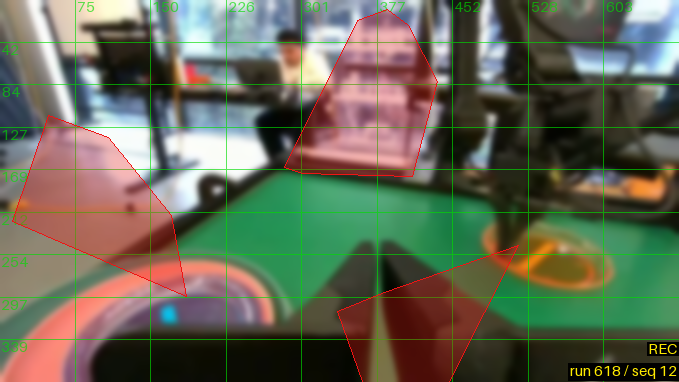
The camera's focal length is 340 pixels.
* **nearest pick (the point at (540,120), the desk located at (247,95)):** the point at (540,120)
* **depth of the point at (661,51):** 272 cm
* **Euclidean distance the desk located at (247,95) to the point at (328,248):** 187 cm
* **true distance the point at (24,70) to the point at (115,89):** 268 cm
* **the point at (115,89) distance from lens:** 241 cm
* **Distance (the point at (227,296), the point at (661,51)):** 377 cm
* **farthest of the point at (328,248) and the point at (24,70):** the point at (24,70)
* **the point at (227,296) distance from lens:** 35 cm
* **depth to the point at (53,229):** 229 cm
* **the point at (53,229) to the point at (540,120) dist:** 289 cm
